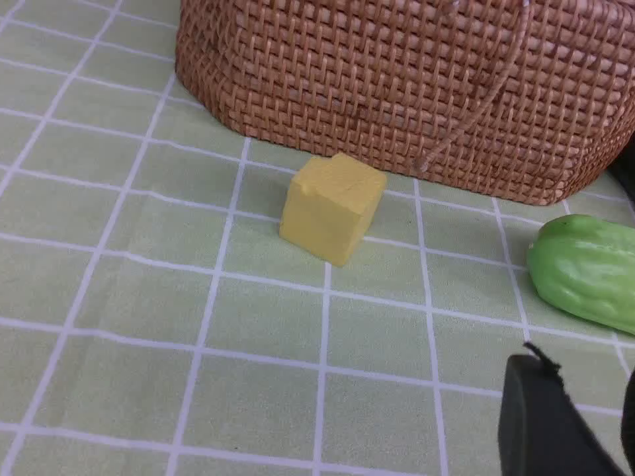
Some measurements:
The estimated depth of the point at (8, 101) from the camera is 29.5 centimetres.
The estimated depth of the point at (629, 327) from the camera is 27.1 centimetres.
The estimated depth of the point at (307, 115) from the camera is 29.6 centimetres.
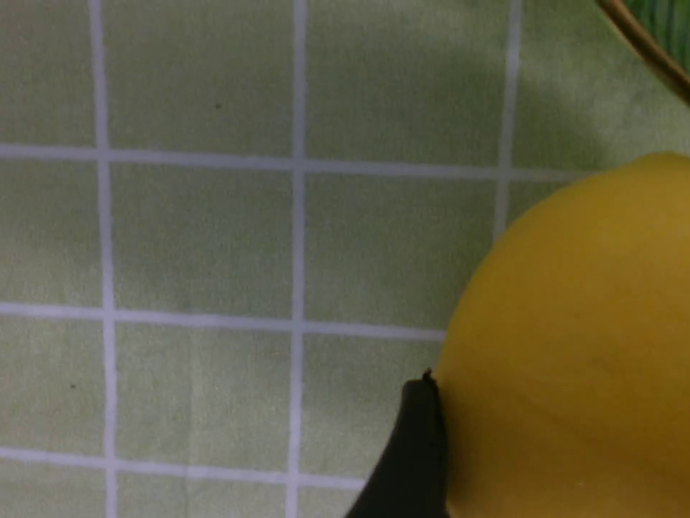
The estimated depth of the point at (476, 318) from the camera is 10.5 centimetres.
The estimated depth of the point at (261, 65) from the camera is 15.5 centimetres.
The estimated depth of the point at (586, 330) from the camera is 9.4 centimetres.
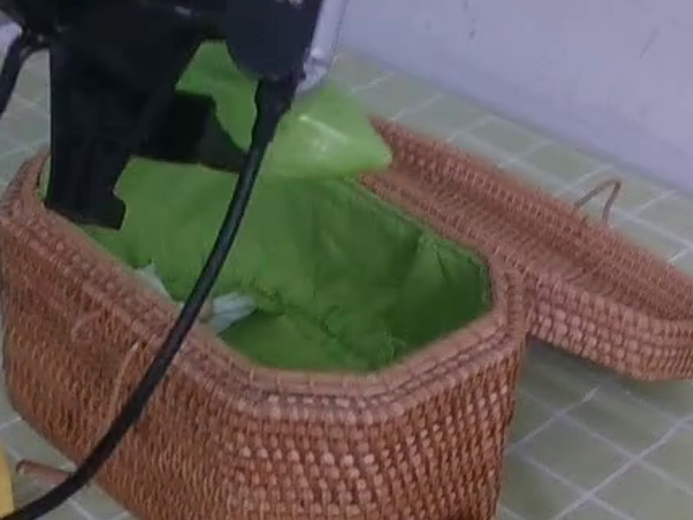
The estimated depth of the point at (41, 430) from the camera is 74.6 centimetres.
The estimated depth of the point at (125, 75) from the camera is 45.7 centimetres.
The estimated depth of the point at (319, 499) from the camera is 61.6 centimetres.
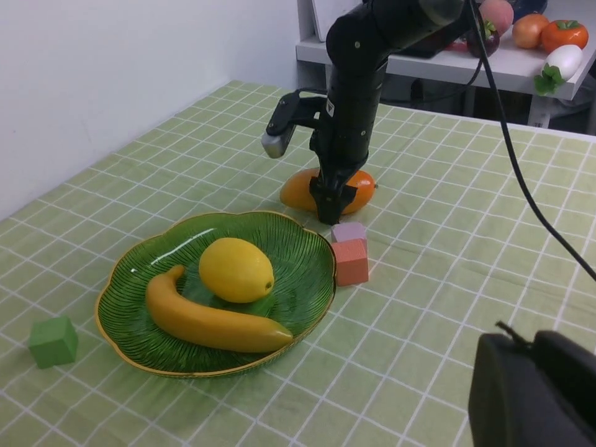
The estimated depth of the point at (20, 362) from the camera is 53.5 centimetres.
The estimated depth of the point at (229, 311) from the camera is 52.9 centimetres.
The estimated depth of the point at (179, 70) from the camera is 89.3 centimetres.
